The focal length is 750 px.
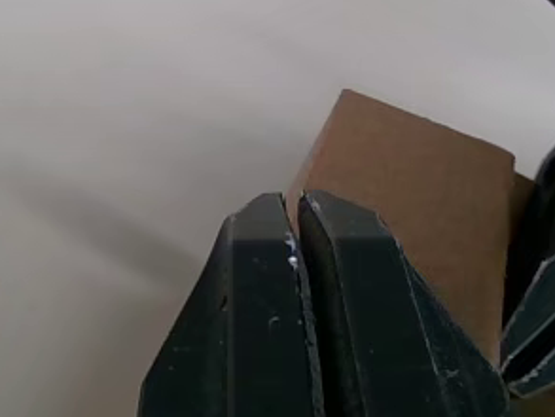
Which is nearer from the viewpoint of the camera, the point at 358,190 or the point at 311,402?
the point at 311,402

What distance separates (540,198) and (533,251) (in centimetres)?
1.3

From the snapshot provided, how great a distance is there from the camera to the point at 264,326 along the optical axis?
0.067m

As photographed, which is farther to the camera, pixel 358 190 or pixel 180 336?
pixel 358 190

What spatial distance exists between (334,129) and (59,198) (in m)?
0.072

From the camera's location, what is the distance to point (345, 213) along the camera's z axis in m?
0.082

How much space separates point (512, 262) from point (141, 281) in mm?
79

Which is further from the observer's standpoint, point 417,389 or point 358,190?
point 358,190

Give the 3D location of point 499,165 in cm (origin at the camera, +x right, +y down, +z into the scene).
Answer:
(3.8, -0.8, 13.3)

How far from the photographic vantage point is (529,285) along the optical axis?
0.361 feet

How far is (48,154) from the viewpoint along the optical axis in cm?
17.9

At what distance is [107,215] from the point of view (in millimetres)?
172

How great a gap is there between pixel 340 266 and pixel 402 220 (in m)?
0.045

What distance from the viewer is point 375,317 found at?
0.068 meters

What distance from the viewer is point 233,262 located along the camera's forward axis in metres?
0.073

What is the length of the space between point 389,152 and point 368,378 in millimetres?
72

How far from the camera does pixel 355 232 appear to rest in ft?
0.255

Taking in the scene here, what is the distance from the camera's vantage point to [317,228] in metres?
0.080

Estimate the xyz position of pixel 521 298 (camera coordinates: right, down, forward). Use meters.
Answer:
(0.035, 0.013, 0.110)

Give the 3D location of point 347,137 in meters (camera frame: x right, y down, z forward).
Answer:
(0.012, -0.012, 0.130)
